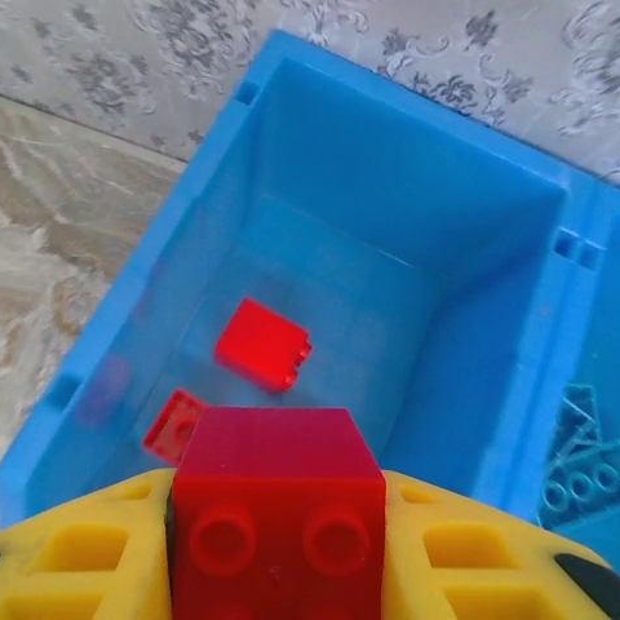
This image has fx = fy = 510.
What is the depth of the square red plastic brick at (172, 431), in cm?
24.4
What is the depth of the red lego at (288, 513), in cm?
7.0
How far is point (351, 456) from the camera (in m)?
0.07
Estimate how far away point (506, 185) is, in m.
0.22
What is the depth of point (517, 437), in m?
0.17
